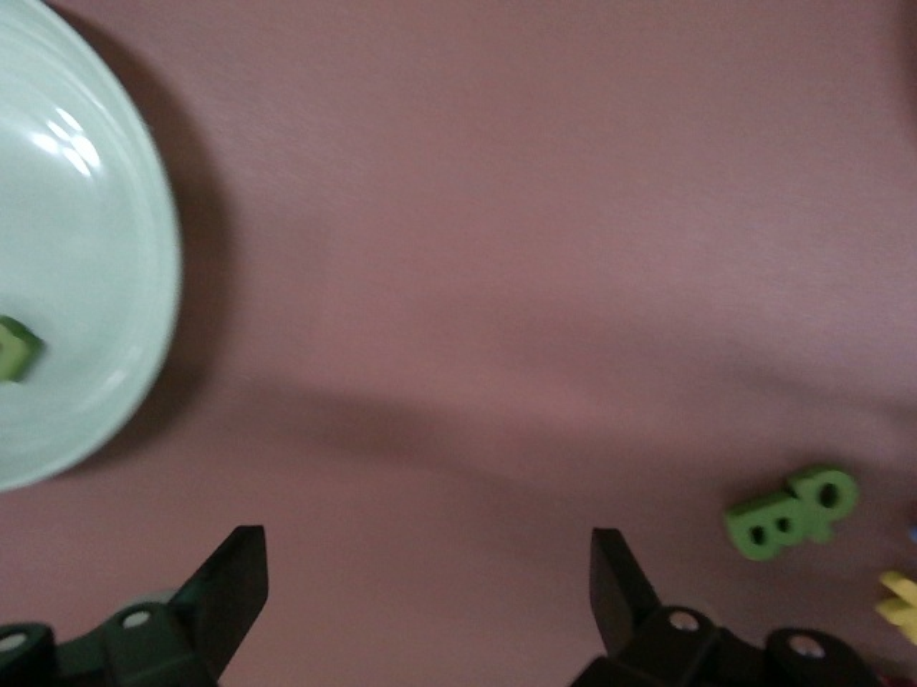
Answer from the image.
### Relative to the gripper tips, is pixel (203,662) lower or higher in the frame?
lower

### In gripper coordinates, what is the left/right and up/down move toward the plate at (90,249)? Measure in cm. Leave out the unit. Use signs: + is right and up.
[-14.0, 9.7]

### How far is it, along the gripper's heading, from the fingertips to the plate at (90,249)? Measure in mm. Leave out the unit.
67

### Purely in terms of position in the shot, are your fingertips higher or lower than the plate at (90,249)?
lower

